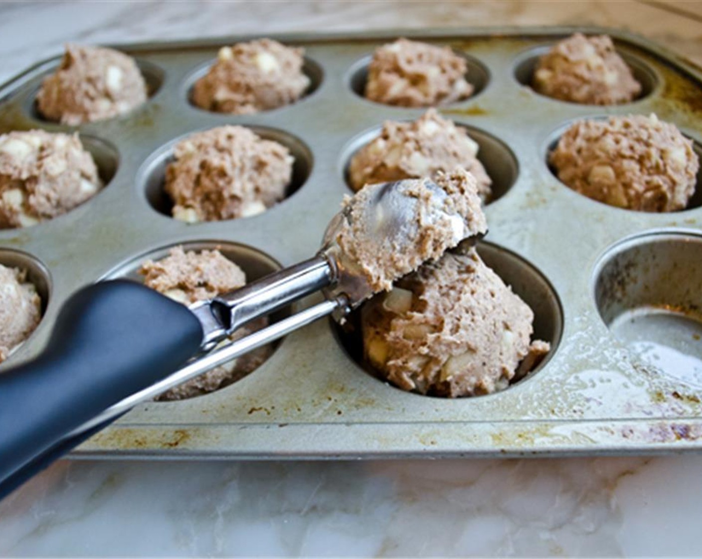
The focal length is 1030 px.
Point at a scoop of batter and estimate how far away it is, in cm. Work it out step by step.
Location: (450, 330)
Edge pixels: (363, 327), (548, 345)
Size in pixels = √((548 − 363)² + (345 − 327)²) = 186 px
Physical size ≈ 5.9 cm
Distance = focal length × physical size / size in pixels = 1030 × 5.9 / 186 = 32.7 cm
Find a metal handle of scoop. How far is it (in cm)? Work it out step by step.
Location: (218, 359)
Edge pixels: (69, 434), (342, 297)
Size in pixels = √((342 − 69)² + (434 − 297)²) = 305 px
Physical size ≈ 8.3 cm
Distance = focal length × physical size / size in pixels = 1030 × 8.3 / 305 = 28.0 cm
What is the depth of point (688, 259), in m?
0.371
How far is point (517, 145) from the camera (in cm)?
41.4
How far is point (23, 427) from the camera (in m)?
0.240
